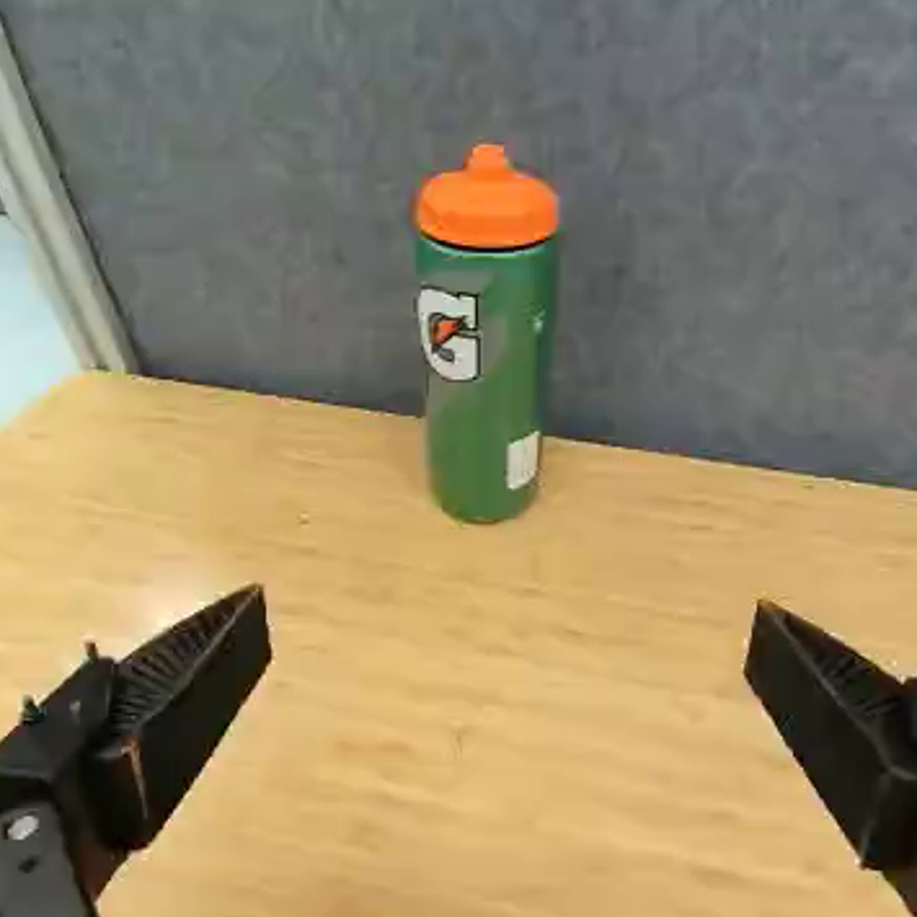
what depth is the green bottle at (486, 375) at
A) 33 cm
B) 8 cm
C) 16 cm
D) 4 cm
A
Check whether the green bottle at (486, 375) measures more than 11 cm from side to side.
A) No
B) Yes
A
real length of the green bottle at (486, 375)?
A) 31 cm
B) 22 cm
B
How far are the green bottle at (486, 375) and the wooden table at (432, 783) from each other?
A) 20 cm
B) 40 cm
C) 79 cm
D) 157 cm
A
What's the z-distance of the wooden table at (432, 783) from the camera?
A) 130 cm
B) 28 cm
C) 13 cm
D) 61 cm
B
